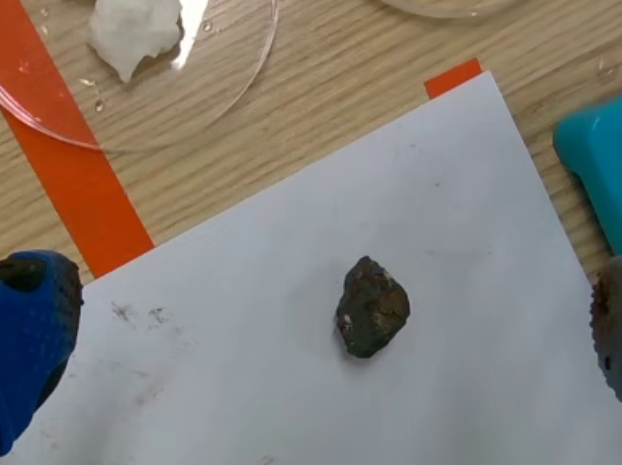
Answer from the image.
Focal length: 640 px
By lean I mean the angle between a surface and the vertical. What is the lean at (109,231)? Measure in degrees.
Approx. 90 deg.
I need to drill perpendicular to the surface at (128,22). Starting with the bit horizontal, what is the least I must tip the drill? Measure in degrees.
Approx. 65 deg.
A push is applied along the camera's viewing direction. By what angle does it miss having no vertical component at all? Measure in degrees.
Approx. 80 deg.
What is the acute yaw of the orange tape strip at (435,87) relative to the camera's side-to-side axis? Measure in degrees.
Approx. 27 deg.
